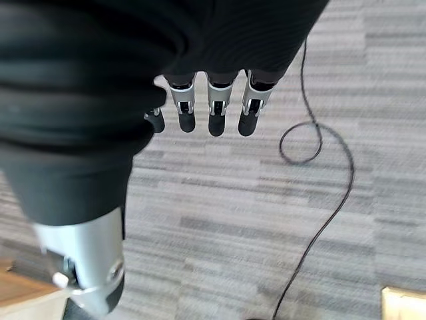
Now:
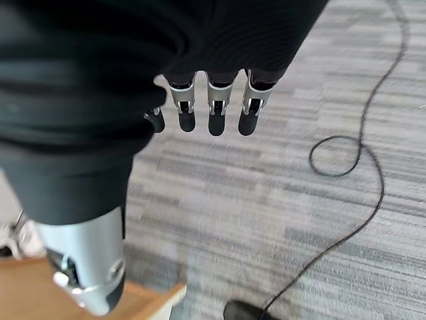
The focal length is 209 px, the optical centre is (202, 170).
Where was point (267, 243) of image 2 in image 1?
[161, 229]
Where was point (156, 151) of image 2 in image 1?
hidden
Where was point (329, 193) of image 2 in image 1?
[210, 177]
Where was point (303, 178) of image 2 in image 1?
[190, 167]
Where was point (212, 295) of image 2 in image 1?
hidden
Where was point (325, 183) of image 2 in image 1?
[208, 169]
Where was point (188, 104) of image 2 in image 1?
on the gripper
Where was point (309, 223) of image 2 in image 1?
[195, 206]
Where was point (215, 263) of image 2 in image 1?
hidden
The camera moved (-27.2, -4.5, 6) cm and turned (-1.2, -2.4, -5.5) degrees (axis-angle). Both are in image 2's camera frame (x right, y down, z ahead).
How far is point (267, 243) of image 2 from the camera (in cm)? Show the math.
Same point in image 1: (161, 229)
Lens distortion: small
With the camera's turn undone = (161, 229) rotated by (1.2, 2.4, 5.5) degrees = (165, 220)
Disparity in x = 165 - 267 = -102 px
Pixels from centre = 165 - 202 = -37 px
Depth = (focal length * move right - pixels from centre * move ahead) / disparity = (209 * (-27.2) - (-37) * 6) / (-102) = (-5684.8 - (-222)) / (-102) = -5462.8 / (-102) = 53.6 cm
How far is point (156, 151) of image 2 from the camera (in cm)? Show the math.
Same point in image 1: hidden, so can't triangulate
Estimated depth: about 67.1 cm
